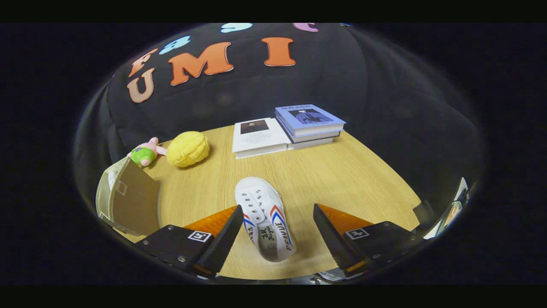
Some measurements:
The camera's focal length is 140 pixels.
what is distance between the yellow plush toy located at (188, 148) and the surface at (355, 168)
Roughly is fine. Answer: 18 in
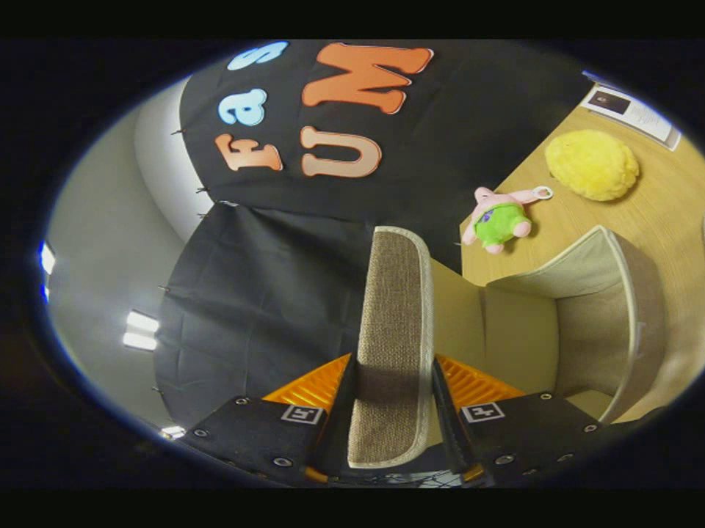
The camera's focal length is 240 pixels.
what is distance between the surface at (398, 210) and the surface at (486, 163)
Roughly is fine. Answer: 13 in
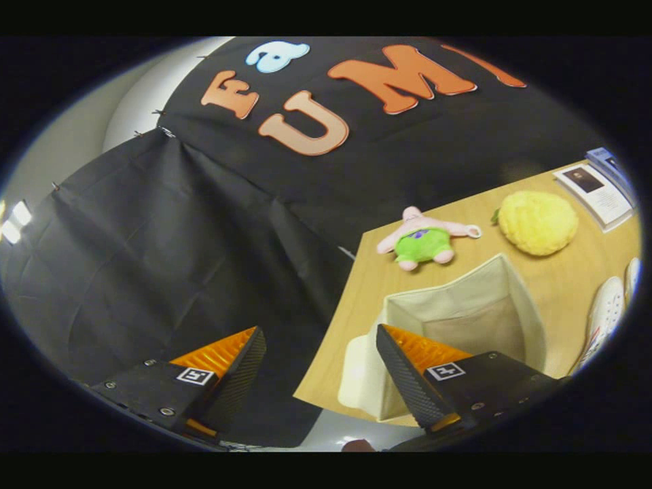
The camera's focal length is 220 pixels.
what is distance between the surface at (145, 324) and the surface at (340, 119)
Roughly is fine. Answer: 29 in
